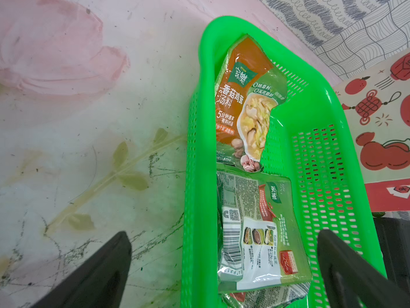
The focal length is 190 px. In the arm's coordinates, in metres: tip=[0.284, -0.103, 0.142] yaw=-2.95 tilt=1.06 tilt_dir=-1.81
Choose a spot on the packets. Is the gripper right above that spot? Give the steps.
Packets: at (262, 248)
Going straight down, the gripper lands at: (192, 239)
Error right in the picture ~ 0.132 m
Error up in the picture ~ -0.014 m
Picture right, in the arm's axes = (cos(yaw), sin(yaw)) = (cos(-2.95), sin(-2.95)) = (-0.982, -0.190)
Picture up, in the arm's axes = (-sin(yaw), cos(yaw)) = (0.190, -0.982)
Move = error right * picture right + error up * picture up = 0.132 * (-0.982, -0.190) + (-0.014) * (0.190, -0.982) = (-0.132, -0.011) m
Target = tip + move = (0.284, -0.103) + (-0.132, -0.011) = (0.152, -0.114) m
Distance to move = sqrt((-0.132)**2 + (-0.011)**2) = 0.132 m
Lined up (within 0.02 m)? 0.132 >= 0.02, so no
